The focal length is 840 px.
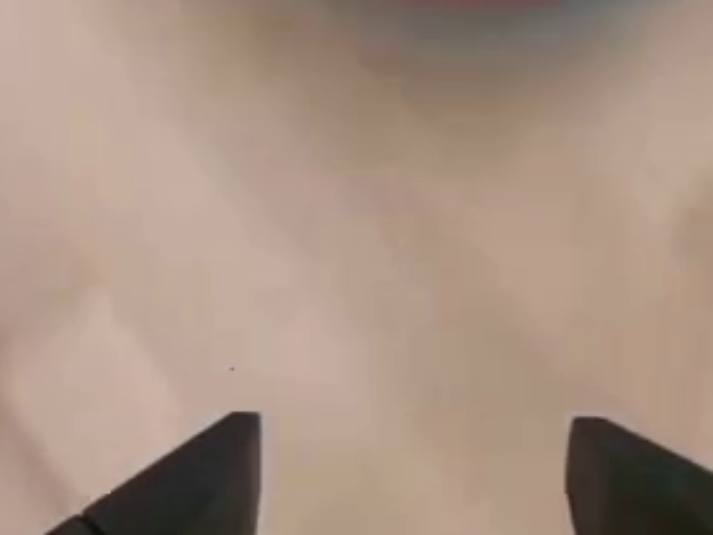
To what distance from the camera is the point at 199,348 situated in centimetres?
24.0

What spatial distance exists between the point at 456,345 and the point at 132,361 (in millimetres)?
94

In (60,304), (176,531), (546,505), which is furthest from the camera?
(60,304)

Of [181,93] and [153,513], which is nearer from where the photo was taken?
[153,513]

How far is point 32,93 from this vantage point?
25.7cm

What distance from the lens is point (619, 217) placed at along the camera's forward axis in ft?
0.770

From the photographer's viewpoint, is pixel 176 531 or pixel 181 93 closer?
pixel 176 531

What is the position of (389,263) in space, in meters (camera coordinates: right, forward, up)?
(0.010, 0.239, 0.001)

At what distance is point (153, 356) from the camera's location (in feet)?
0.791

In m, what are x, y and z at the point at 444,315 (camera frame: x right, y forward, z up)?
(0.025, 0.235, -0.014)

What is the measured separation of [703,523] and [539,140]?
0.586 feet

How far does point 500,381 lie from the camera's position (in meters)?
0.231

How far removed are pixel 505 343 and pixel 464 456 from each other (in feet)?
0.110

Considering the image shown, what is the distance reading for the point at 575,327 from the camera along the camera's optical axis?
0.231 m

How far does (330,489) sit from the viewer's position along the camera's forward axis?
23.1 cm

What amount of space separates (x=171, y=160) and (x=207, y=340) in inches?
2.16

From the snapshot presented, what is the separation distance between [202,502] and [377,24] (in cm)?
19.7

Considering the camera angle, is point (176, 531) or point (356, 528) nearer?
point (176, 531)

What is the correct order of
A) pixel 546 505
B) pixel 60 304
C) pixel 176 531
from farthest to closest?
pixel 60 304 > pixel 546 505 > pixel 176 531

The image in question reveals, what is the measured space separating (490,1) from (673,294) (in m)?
0.100

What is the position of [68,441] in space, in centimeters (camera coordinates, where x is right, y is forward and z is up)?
(-8.4, 24.0, -5.1)

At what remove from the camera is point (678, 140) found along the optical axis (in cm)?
23.6

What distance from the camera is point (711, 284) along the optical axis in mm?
229
